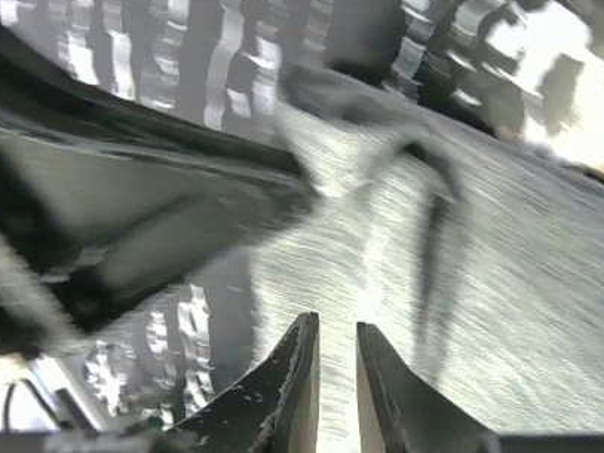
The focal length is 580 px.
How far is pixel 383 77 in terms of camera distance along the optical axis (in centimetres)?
19.0

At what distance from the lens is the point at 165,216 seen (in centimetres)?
17.1

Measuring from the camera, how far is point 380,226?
7.41 inches

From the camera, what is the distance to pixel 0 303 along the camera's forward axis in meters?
0.159

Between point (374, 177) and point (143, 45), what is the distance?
0.577 feet

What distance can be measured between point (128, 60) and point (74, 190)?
176 millimetres

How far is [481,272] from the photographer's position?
0.176 metres

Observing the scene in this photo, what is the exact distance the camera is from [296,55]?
21.9cm

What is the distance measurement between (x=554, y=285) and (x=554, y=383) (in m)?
0.031

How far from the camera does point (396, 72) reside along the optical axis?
0.608ft

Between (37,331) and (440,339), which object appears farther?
(440,339)

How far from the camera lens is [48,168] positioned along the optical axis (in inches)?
6.29

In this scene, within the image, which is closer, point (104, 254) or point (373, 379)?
point (373, 379)

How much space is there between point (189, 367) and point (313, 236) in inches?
7.26

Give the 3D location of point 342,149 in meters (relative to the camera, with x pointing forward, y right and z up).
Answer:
(0.165, 0.012, 0.022)

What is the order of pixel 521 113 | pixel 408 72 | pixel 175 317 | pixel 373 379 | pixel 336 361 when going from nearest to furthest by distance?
pixel 373 379 < pixel 521 113 < pixel 408 72 < pixel 336 361 < pixel 175 317

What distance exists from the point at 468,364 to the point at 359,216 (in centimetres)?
6.1

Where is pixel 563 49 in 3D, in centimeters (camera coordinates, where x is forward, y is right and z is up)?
(14.4, 6.6, 4.4)

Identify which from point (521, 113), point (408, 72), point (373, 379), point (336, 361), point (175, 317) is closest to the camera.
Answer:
point (373, 379)

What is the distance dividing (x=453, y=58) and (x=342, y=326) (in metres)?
0.099

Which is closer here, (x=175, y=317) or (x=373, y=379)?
(x=373, y=379)

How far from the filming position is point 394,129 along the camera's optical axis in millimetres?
173

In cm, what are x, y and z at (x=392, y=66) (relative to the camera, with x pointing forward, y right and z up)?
(18.6, 2.9, 5.1)
